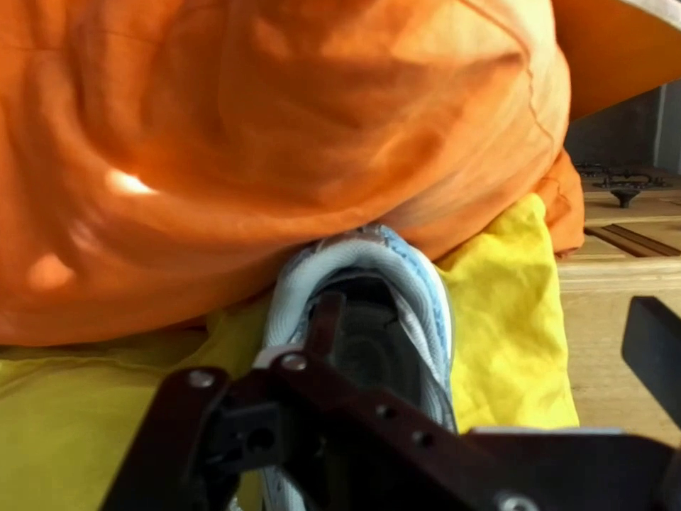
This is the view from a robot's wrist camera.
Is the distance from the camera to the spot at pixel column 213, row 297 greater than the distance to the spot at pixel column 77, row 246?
Yes.
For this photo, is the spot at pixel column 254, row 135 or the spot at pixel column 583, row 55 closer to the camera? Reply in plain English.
In this photo, of the spot at pixel column 254, row 135 and the spot at pixel column 583, row 55, the one closer to the camera is the spot at pixel column 254, row 135.
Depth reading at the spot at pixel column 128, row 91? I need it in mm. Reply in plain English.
Judging by eye, the spot at pixel column 128, row 91 is 164 millimeters from the camera.
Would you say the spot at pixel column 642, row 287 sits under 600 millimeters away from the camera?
Yes.
